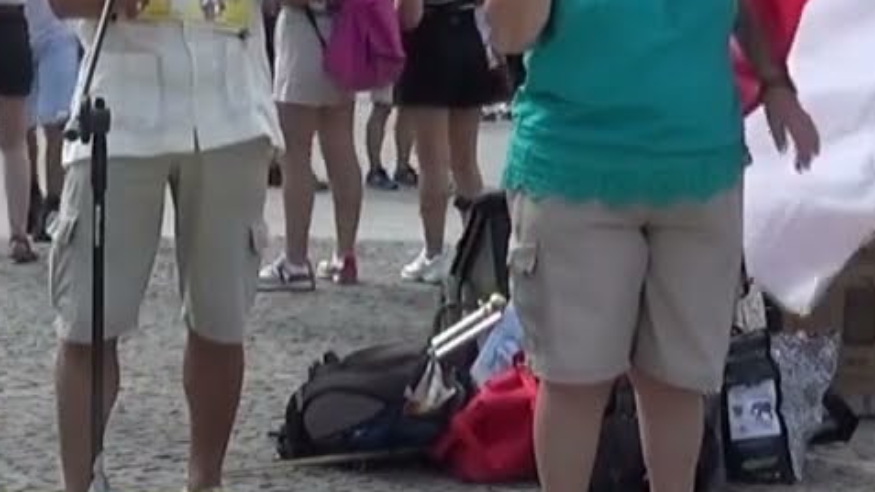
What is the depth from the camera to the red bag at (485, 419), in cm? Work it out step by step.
Edge pixels: (508, 366), (508, 484)
True size across the line of sight ≈ 31.7 cm
Apparent size = 484 − 366 = 118 px
Focal length ≈ 2540 px
Distance = focal length × true size / apparent size = 2540 × 31.7 / 118 = 682.4 cm
